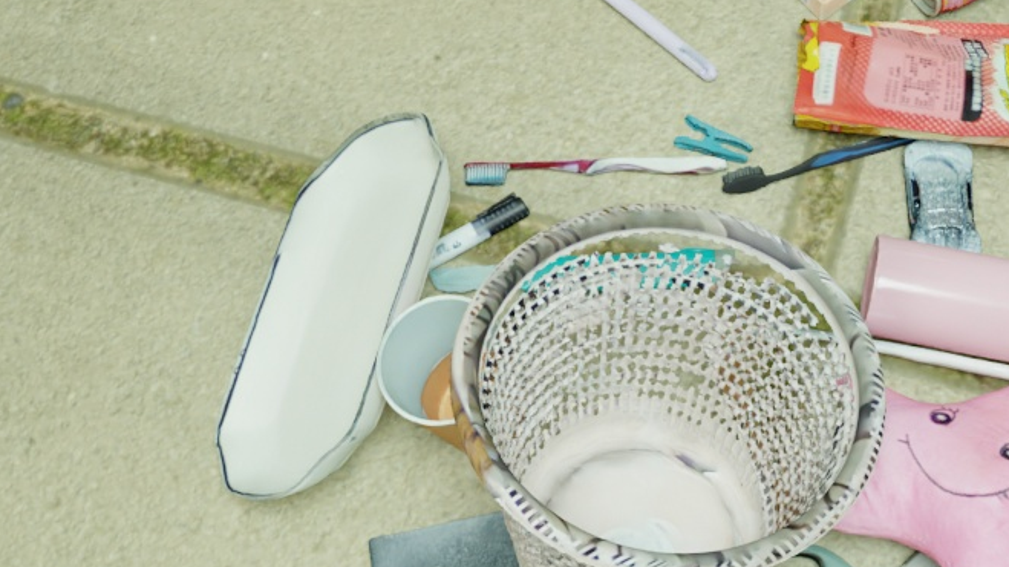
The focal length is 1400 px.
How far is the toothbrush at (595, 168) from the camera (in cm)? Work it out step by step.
Edges: (463, 175), (726, 166)
True span across the view: about 18.5 cm
Span in pixels = sqrt((726 - 463)^2 + (175 - 166)^2) = 263 px
Distance = focal length * true span / span in pixels = 1400 * 18.5 / 263 = 98.5 cm
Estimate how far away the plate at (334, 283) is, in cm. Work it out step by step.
Edges: (400, 117), (272, 498)
True span across the view: about 26.1 cm
Span in pixels = sqrt((400 - 272)^2 + (498 - 117)^2) = 402 px
Distance = focal length * true span / span in pixels = 1400 * 26.1 / 402 = 90.9 cm
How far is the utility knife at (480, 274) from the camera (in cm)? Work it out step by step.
Edges: (430, 281), (732, 253)
True span across the view: about 20.7 cm
Span in pixels = sqrt((732 - 430)^2 + (281 - 253)^2) = 303 px
Distance = focal length * true span / span in pixels = 1400 * 20.7 / 303 = 95.6 cm
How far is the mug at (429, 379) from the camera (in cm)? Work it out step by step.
Edges: (451, 294), (441, 439)
True span across the view: about 9.0 cm
Span in pixels = sqrt((451 - 441)^2 + (439 - 294)^2) = 145 px
Distance = focal length * true span / span in pixels = 1400 * 9.0 / 145 = 86.9 cm
